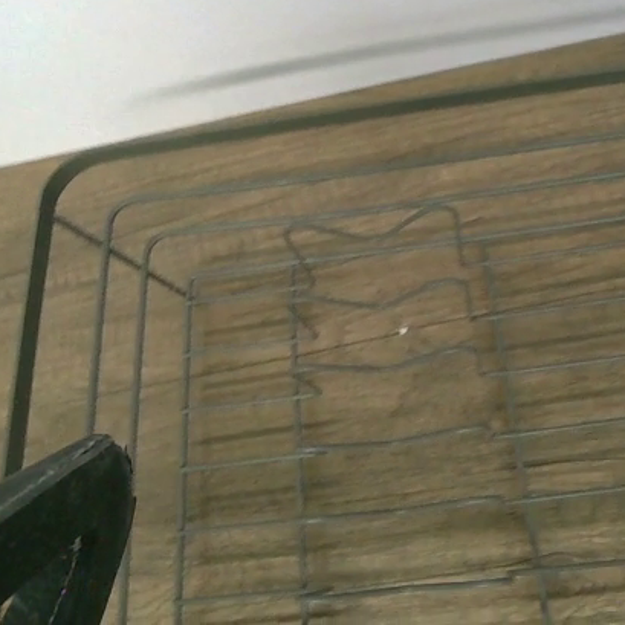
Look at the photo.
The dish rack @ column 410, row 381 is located 9in from the end effector's fingertips.
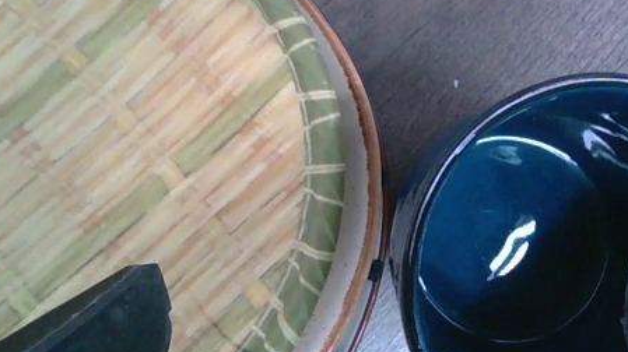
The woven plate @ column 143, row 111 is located 4in from the end effector's fingertips.
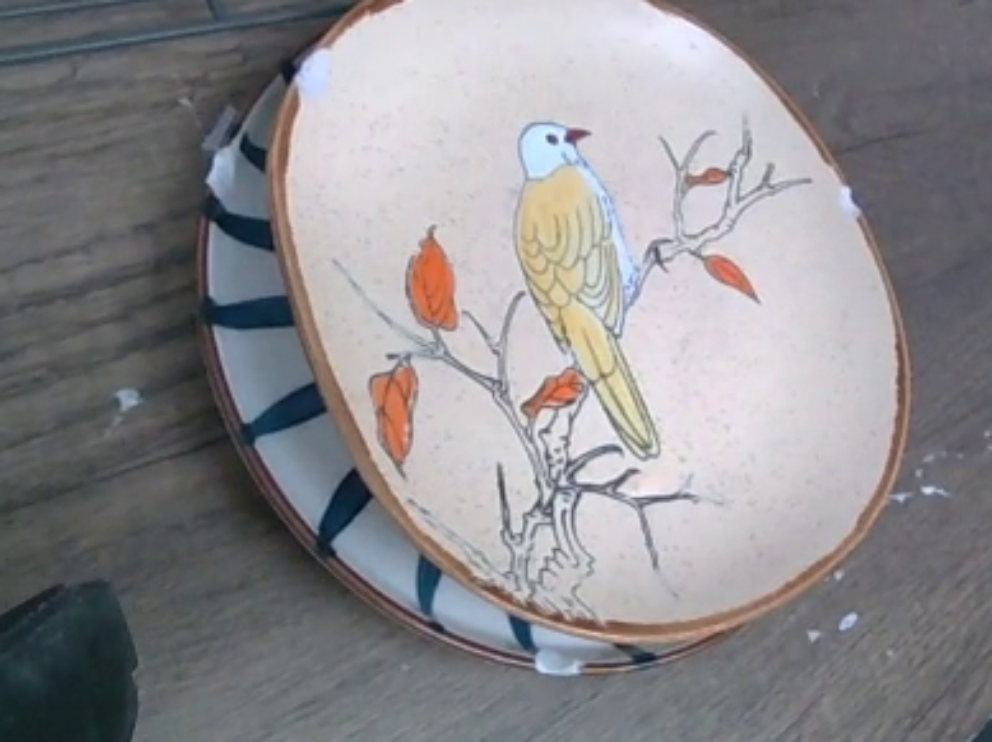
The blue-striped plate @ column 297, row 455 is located 6in from the end effector's fingertips.
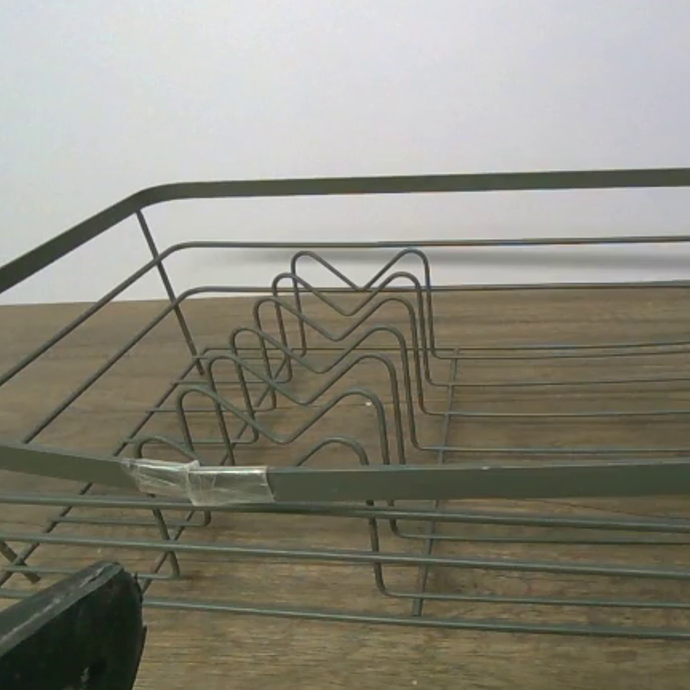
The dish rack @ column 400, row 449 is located 9in from the end effector's fingertips.
